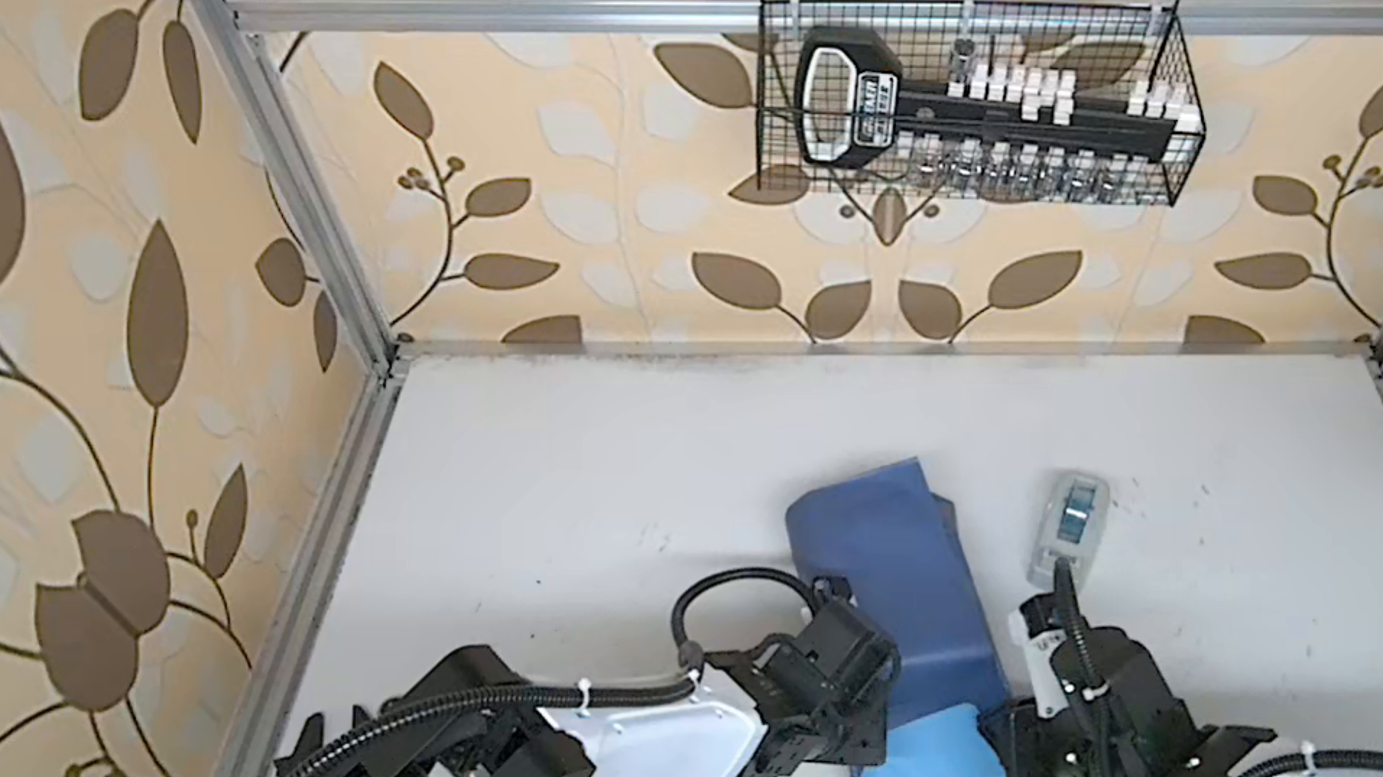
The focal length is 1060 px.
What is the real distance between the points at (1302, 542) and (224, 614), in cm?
103.4
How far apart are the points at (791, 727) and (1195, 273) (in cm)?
76.2
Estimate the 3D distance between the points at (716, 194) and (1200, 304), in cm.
55.5
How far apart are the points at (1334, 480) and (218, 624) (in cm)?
110.0
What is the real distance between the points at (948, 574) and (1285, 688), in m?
0.320
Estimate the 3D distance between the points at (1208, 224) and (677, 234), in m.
0.566
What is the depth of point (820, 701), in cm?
71.7
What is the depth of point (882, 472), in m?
1.011
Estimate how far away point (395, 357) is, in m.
1.255
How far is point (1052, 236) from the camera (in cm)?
114.4
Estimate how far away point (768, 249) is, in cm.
115.6
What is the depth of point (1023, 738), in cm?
80.4
